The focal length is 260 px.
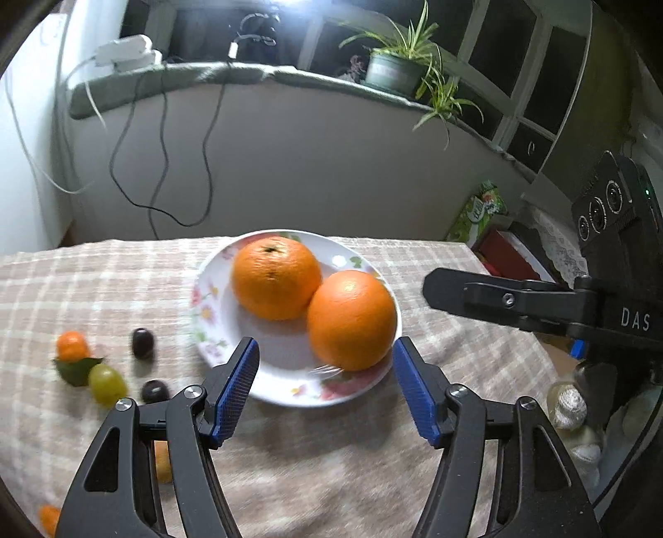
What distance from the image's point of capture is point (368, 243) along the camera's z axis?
1.161 feet

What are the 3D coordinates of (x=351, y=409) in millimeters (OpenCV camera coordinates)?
(20, 108, 184)

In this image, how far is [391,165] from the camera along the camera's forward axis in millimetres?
610

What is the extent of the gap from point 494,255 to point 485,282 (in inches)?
33.59

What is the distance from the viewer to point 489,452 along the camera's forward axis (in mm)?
164

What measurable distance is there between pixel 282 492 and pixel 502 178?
107.8 centimetres

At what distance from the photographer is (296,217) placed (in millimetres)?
648

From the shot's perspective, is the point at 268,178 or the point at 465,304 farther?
the point at 268,178

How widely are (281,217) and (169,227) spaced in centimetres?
28.1

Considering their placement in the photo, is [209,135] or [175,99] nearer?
[175,99]

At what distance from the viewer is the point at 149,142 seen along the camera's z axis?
35.5cm

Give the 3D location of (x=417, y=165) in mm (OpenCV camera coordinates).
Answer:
(251, -304, 630)

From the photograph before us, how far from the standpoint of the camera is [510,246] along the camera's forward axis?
27.31 inches

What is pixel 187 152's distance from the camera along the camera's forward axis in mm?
410

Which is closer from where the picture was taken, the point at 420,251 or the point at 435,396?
the point at 435,396

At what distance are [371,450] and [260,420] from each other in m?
0.09

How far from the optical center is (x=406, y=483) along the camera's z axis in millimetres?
140

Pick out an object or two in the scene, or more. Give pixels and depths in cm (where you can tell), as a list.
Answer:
- white flowered plate (207,314): 18.3 cm
- green grape (107,383)
- tabletop (339,476): 13.8 cm
- small tangerine (72,346)
